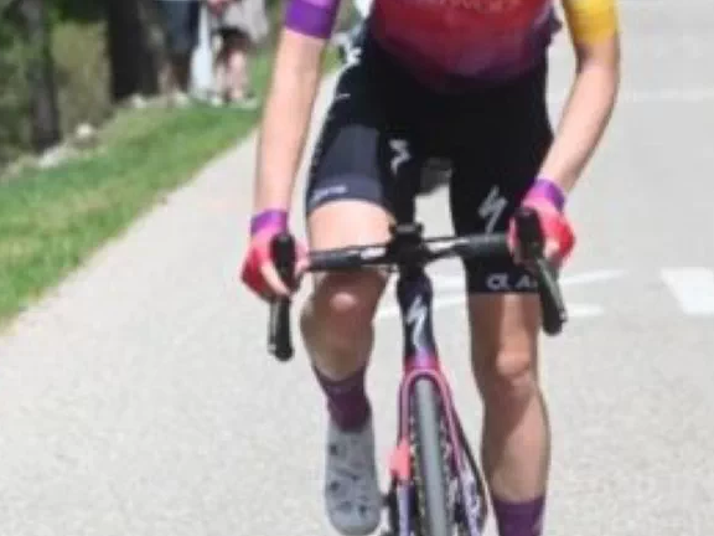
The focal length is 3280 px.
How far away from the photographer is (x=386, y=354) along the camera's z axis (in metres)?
12.9

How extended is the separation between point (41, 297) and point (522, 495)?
814 cm

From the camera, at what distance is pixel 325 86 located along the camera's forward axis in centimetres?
2762

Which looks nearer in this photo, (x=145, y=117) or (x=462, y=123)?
(x=462, y=123)

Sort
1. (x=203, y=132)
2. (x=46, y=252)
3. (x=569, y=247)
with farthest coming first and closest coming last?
(x=203, y=132) > (x=46, y=252) > (x=569, y=247)

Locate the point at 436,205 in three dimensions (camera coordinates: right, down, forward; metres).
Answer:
(0.45, -0.35, 18.41)

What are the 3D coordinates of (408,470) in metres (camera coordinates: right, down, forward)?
(0.10, 0.40, 6.47)

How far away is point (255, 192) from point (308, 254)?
0.63 feet

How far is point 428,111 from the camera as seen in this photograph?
22.2 feet

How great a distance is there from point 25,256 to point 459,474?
10.1 metres

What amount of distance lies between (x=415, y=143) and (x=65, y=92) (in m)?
59.1

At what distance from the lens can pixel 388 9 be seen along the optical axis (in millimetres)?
6664

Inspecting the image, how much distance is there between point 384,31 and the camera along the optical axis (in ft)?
22.0

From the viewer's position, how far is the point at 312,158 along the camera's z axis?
273 inches

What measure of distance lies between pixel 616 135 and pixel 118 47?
20.4 m

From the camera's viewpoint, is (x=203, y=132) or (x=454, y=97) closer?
(x=454, y=97)

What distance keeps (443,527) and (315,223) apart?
27.8 inches

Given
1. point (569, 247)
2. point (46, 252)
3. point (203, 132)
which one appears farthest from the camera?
point (203, 132)

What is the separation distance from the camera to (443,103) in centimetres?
677

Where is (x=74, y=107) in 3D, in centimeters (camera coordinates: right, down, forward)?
(-556, -317, 6486)

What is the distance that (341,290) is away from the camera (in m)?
6.60

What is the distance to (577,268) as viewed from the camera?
1556 cm
